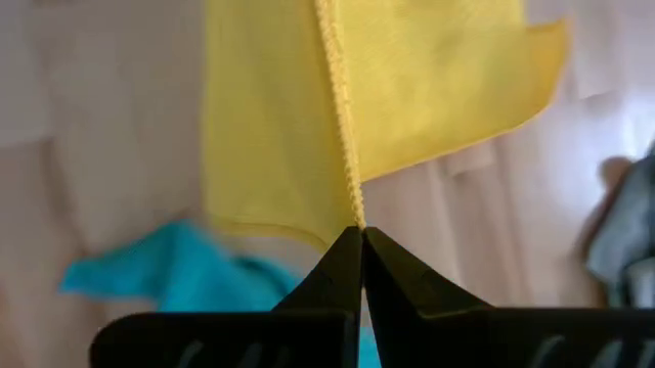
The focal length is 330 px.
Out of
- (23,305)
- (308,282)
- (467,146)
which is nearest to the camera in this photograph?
(308,282)

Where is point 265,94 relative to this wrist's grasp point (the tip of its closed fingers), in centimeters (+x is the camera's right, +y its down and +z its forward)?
(-4.9, -7.2, 8.6)

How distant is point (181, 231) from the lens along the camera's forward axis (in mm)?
195

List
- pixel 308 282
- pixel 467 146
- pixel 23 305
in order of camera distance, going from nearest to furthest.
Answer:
pixel 308 282
pixel 23 305
pixel 467 146

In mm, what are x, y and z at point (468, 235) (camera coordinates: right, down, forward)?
(99, 37, 240)

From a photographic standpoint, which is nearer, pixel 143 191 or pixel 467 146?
pixel 143 191

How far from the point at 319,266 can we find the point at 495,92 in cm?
21.7

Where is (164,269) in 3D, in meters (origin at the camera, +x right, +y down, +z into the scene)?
(-0.097, 0.049, 0.192)

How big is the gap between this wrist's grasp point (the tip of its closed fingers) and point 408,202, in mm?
127

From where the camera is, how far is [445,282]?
0.226ft

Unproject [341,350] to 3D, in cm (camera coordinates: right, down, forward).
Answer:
(0.1, 1.8, 3.5)

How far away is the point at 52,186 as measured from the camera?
181 millimetres

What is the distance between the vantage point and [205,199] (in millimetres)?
199

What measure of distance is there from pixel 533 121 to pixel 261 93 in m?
0.20

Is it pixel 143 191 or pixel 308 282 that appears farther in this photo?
pixel 143 191

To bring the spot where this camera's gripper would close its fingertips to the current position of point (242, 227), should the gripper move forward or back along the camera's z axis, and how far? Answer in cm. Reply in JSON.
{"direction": "forward", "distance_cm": 9.5}

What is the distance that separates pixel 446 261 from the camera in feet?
0.78

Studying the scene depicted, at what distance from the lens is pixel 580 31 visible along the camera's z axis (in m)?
0.25

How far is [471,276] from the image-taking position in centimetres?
24.2

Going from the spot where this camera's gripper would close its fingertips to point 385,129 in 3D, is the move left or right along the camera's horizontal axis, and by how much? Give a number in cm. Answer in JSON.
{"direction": "right", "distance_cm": 2.5}

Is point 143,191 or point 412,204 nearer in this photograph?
point 143,191

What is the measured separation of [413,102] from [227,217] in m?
0.14

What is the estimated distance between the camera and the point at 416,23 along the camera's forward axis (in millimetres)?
217

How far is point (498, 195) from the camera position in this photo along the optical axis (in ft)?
0.80

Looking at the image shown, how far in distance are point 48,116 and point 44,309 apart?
4.21 inches

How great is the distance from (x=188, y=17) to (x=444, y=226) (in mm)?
212

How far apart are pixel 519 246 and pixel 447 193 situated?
0.07 m
